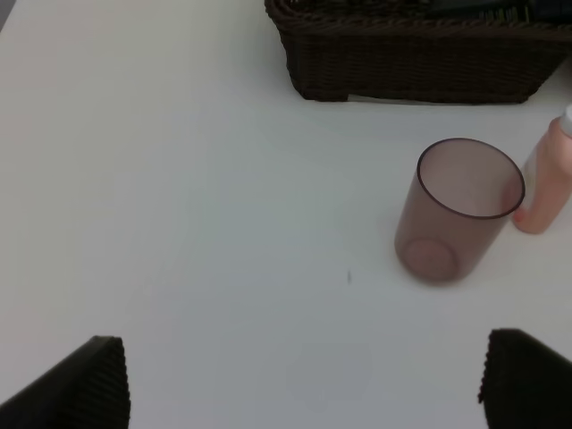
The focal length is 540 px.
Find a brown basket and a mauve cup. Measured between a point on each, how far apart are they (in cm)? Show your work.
Brown basket: at (370, 48), depth ≈ 48.6 cm
Mauve cup: at (467, 187), depth ≈ 41.2 cm
Offset across the image ≈ 14.1 cm
Depth offset = 48.6 − 41.2 = 7.4 cm
Total distance = √(offset across the image² + depth offset²) = √(14.1² + 7.4²) = 15.9 cm
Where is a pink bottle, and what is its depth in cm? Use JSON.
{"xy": [547, 172], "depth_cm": 42.6}
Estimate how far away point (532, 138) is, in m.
0.541
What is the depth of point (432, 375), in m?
0.390
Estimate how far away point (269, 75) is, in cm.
58.9
